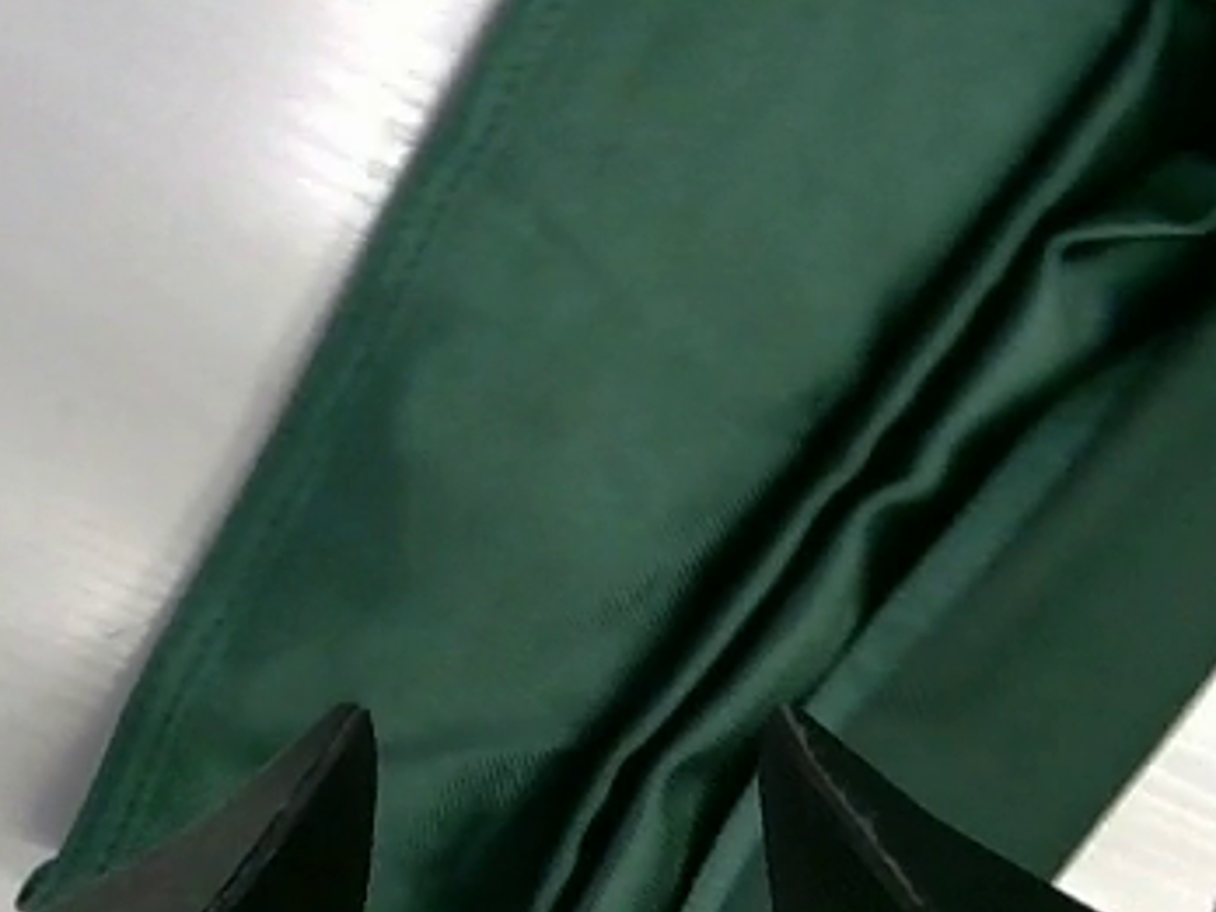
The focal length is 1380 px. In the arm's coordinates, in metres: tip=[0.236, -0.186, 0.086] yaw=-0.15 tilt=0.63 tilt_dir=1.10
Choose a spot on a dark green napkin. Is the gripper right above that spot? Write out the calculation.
Dark green napkin: pixel (896, 288)
Going straight down, the gripper lands at: (467, 570)
Offset right in the picture ~ 0.069 m
Offset up in the picture ~ 0.043 m
Picture right, in the arm's axes = (cos(yaw), sin(yaw)) = (cos(-0.15), sin(-0.15)) = (0.989, -0.149)
Picture up, in the arm's axes = (-sin(yaw), cos(yaw)) = (0.149, 0.989)
Move = offset right * picture right + offset up * picture up = 0.069 * (0.989, -0.149) + 0.043 * (0.149, 0.989) = (0.075, 0.032) m
Goal = tip + move = (0.236, -0.186) + (0.075, 0.032) = (0.311, -0.154) m
Distance to move = sqrt(0.075**2 + 0.032**2) = 0.082 m
Lined up (within 0.02 m)? 0.082 >= 0.02, so no
